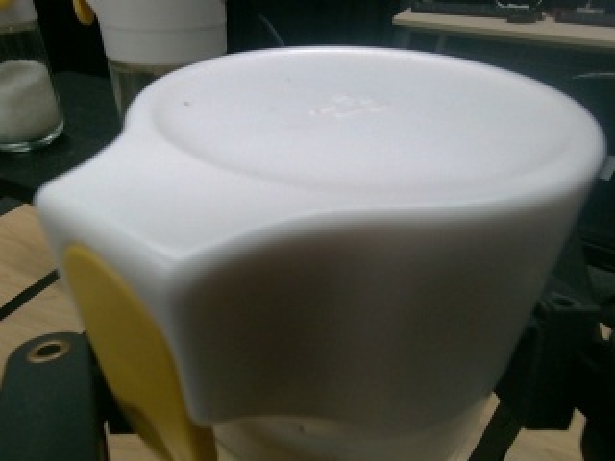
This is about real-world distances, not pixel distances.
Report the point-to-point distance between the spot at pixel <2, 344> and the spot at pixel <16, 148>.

217mm

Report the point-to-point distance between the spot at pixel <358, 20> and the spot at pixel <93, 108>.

2166mm

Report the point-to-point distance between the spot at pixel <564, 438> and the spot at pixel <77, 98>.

498mm

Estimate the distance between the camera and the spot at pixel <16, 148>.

269mm

